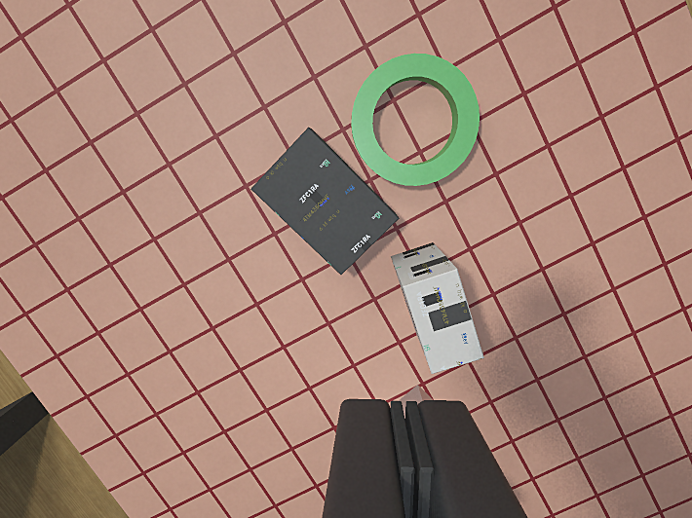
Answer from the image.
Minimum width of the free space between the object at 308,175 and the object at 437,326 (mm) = 29 millimeters
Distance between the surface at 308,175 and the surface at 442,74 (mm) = 146 millimeters
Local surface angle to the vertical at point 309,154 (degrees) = 90 deg
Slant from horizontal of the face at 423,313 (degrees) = 0 deg
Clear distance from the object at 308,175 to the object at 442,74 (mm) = 13 millimeters
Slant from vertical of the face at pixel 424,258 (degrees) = 0 deg
